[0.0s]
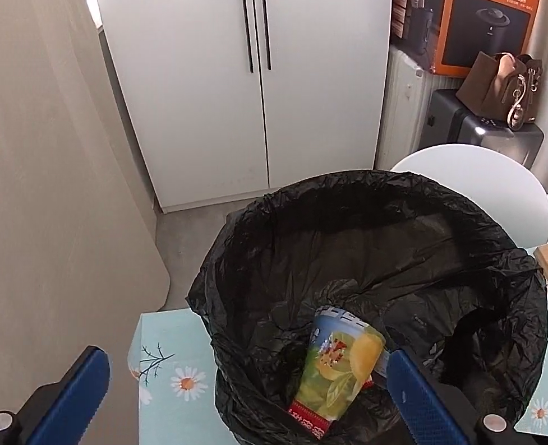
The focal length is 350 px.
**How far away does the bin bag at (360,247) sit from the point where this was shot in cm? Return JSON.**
{"estimate_cm": 35.0}

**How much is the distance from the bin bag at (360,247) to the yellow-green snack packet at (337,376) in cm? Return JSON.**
{"estimate_cm": 13.6}

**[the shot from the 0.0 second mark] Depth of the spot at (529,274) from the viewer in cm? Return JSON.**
{"estimate_cm": 20.1}

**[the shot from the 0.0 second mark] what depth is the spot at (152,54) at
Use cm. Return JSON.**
{"estimate_cm": 102.5}

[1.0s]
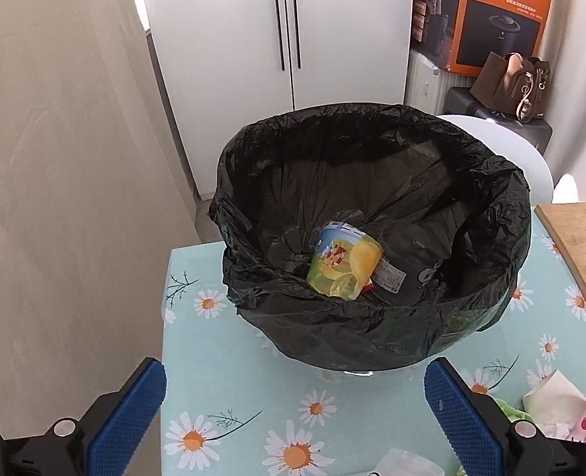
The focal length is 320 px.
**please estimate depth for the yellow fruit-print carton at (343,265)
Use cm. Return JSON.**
{"estimate_cm": 29.9}

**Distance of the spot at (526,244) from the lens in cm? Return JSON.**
{"estimate_cm": 17.3}

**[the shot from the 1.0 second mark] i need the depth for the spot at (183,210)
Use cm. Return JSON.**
{"estimate_cm": 116.1}

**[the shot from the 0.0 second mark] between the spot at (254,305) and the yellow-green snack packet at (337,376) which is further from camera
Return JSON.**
{"estimate": "spot at (254,305)"}

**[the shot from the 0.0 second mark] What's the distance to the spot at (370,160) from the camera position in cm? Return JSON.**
{"estimate_cm": 154.5}

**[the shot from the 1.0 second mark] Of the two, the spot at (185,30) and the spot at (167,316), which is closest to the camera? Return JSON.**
{"estimate": "spot at (167,316)"}

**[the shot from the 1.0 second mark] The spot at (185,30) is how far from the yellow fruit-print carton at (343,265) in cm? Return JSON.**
{"estimate_cm": 112.6}

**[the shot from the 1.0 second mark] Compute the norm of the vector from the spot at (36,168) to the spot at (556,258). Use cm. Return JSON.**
{"estimate_cm": 83.2}

